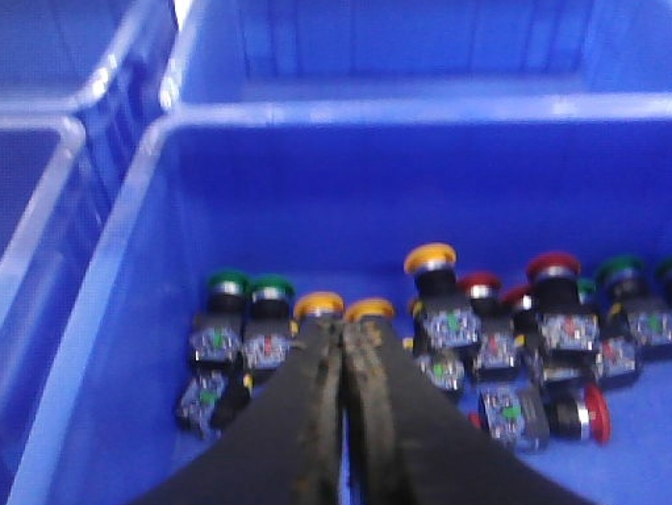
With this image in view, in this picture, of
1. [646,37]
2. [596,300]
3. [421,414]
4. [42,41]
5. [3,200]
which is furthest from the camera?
[42,41]

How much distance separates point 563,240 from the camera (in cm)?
50.3

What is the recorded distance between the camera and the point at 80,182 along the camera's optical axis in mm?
422

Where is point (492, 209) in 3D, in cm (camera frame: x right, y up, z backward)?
(11.7, 3.2, -47.9)

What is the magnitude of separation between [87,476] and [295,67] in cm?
55.6

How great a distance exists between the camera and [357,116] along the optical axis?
42.6 centimetres

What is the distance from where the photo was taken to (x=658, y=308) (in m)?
0.472

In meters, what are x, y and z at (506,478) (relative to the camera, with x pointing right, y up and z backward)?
(0.018, -0.024, -0.070)

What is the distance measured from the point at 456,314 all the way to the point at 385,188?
0.335ft

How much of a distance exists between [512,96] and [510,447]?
429 millimetres

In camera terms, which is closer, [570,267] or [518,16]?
[570,267]

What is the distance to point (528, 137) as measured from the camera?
0.432 meters

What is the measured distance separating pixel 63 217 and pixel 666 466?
1.336 ft

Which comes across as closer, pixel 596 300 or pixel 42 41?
pixel 596 300

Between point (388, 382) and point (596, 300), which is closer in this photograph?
point (388, 382)

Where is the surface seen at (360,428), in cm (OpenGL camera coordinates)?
(0.4, -2.6, -9.8)

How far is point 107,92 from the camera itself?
0.471m

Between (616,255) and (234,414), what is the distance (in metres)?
0.318

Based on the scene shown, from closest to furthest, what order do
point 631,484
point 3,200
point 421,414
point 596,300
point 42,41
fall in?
1. point 421,414
2. point 631,484
3. point 3,200
4. point 596,300
5. point 42,41

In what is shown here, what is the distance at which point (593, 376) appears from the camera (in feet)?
1.459

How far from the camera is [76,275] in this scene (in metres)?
0.397

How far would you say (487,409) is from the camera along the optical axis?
429 millimetres

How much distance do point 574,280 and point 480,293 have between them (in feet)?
0.219
